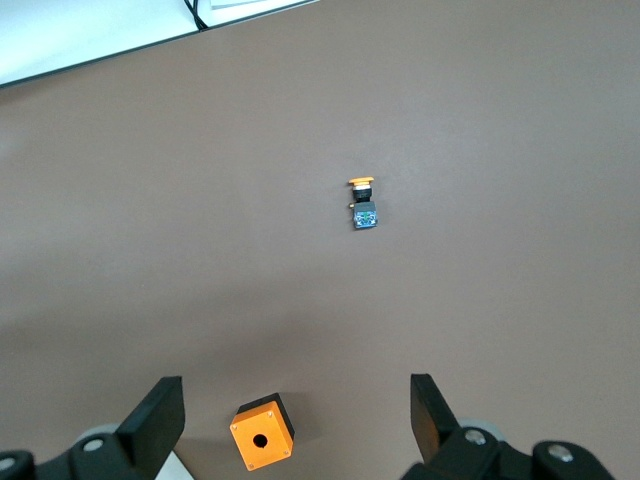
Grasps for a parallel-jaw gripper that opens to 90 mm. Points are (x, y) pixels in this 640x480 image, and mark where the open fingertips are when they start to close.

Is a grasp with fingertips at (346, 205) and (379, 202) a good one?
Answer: Yes

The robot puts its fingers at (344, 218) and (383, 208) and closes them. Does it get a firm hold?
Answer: Yes

